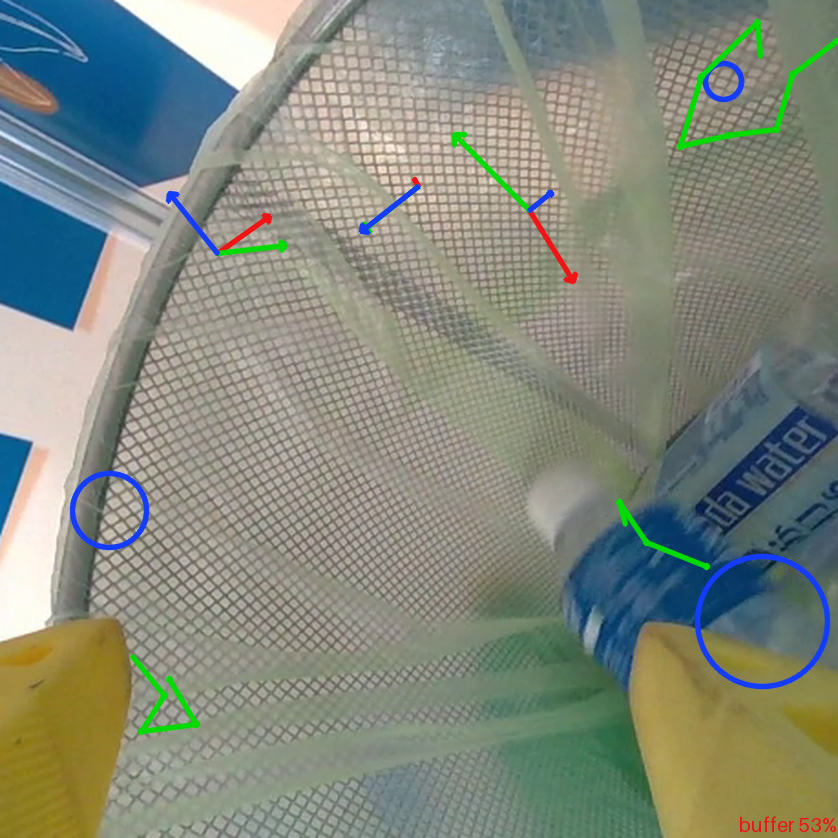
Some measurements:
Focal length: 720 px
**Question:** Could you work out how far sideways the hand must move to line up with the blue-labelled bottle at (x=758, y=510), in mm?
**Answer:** The left/right gap between the gripper fingers and the blue-labelled bottle at (x=758, y=510) measures 144 mm right.

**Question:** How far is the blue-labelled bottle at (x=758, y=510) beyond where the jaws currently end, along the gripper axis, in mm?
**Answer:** Looking down the gripper's axis, the fingertips are behind the blue-labelled bottle at (x=758, y=510) by 155 mm.

